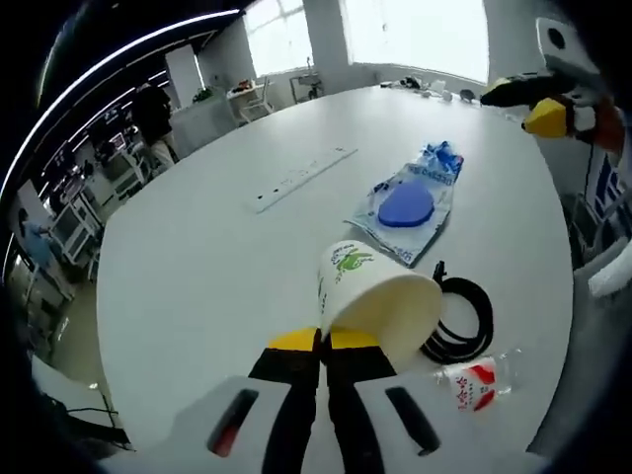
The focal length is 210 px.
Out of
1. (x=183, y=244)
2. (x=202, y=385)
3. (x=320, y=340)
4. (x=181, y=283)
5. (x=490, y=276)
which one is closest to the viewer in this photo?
(x=320, y=340)

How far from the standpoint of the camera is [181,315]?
228mm

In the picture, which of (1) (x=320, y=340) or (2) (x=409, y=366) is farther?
(2) (x=409, y=366)

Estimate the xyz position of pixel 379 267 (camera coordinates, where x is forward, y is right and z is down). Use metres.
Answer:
(0.103, 0.029, 0.016)

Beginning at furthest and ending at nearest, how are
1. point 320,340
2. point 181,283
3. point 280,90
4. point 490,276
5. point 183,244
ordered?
point 280,90 > point 183,244 > point 181,283 > point 490,276 > point 320,340

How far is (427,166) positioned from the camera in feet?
1.116

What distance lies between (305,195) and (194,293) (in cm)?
24.7

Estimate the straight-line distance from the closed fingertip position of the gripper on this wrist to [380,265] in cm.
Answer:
5.1

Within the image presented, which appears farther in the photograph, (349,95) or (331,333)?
(349,95)

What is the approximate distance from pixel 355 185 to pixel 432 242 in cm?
17.2

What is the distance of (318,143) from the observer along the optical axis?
1.692ft

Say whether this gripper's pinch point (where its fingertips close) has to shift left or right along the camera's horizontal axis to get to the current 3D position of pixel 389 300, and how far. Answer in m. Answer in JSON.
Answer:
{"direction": "right", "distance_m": 0.035}

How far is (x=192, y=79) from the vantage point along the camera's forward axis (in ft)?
10.888

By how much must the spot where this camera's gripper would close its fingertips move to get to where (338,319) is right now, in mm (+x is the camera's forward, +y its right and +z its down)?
(-33, 10, -11)

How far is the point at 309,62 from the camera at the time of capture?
7.732 feet

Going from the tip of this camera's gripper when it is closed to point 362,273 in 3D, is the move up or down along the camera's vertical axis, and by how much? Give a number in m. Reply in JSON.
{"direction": "up", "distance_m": 0.031}

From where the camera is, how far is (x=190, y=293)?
25.1 centimetres

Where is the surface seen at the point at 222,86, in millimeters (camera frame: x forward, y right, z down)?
(4058, -2685, -3992)

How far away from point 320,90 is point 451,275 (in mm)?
3034

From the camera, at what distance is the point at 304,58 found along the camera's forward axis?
2.402m

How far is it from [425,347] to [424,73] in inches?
99.40

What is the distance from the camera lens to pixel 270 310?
228 mm

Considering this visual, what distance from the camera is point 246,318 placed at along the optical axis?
223 millimetres

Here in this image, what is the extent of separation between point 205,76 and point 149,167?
404.4 centimetres

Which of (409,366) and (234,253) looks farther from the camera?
(234,253)

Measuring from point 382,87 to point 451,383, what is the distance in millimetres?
1613

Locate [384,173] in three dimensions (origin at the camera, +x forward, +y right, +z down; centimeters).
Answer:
(38.7, 12.2, -12.2)
